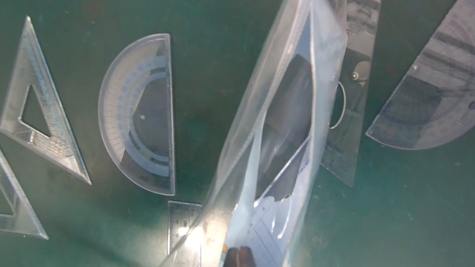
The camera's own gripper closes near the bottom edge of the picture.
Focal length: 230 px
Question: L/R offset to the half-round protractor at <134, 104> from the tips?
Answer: For the half-round protractor at <134, 104>: 7.5 cm to the left.

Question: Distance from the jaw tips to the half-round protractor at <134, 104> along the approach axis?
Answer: The half-round protractor at <134, 104> is 9.2 cm ahead.

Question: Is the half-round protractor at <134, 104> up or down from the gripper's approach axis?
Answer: In the end effector's frame, pointing straight at the half-round protractor at <134, 104> requires the gripper to move up.

